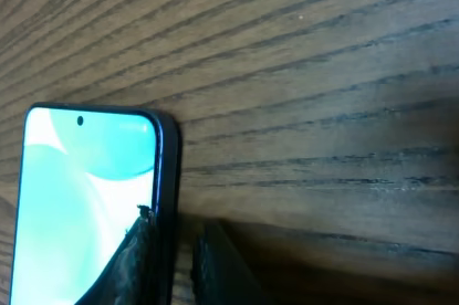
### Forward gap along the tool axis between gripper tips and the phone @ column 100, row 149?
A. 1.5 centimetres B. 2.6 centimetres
B

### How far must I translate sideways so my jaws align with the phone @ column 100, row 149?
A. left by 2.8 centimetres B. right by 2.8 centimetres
A

